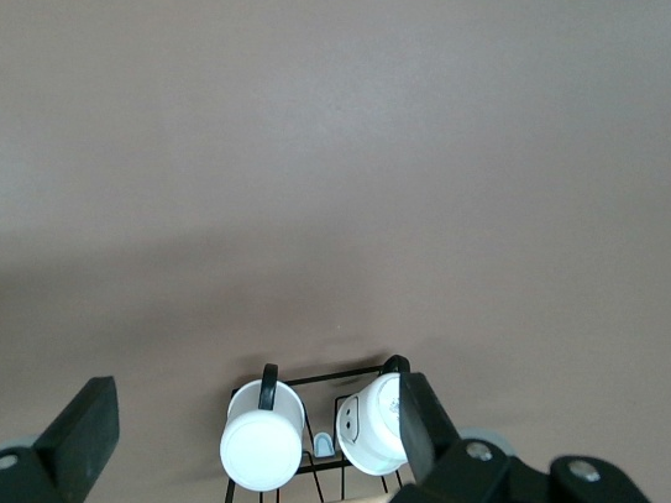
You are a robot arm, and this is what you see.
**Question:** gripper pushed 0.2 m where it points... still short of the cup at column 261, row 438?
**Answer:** yes

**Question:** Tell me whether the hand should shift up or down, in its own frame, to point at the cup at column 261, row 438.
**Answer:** down

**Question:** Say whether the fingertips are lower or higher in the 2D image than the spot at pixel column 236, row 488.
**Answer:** higher

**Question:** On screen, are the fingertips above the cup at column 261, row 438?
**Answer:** yes

